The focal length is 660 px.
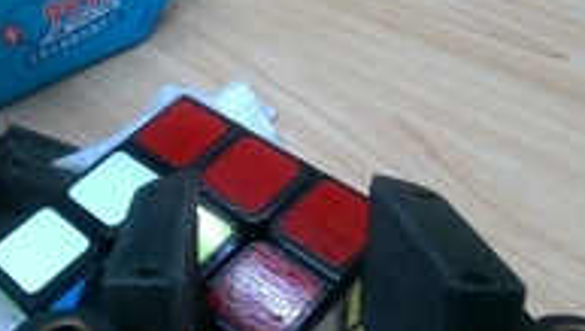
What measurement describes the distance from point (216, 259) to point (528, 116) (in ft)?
0.484

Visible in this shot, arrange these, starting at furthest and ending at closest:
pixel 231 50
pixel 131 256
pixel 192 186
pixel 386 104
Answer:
pixel 231 50, pixel 386 104, pixel 192 186, pixel 131 256

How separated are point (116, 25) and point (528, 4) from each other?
148 millimetres

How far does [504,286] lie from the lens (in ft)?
0.239

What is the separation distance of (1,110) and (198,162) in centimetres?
14.5

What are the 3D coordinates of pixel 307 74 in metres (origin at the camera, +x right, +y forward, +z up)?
(0.004, 0.231, 0.031)

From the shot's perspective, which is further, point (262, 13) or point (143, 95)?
point (262, 13)

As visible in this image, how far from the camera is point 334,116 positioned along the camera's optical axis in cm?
21.6

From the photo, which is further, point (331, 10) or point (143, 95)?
point (331, 10)

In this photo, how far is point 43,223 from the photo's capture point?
9.9cm

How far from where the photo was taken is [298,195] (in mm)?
101

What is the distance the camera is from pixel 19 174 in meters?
0.133

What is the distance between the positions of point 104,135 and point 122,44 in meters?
0.042

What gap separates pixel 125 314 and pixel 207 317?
2.0 cm

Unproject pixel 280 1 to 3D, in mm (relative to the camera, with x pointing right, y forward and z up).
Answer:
(-6, 261, 63)

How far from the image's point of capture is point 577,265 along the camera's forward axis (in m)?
0.175

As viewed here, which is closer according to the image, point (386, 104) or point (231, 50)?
point (386, 104)

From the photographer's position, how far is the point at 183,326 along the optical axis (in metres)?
0.072

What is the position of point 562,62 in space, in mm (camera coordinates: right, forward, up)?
(87, 229, 33)

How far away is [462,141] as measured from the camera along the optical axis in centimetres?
20.6

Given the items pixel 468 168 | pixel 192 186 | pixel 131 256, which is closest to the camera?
pixel 131 256

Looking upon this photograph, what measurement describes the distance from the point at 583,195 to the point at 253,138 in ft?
0.377

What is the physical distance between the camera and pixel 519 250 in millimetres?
179
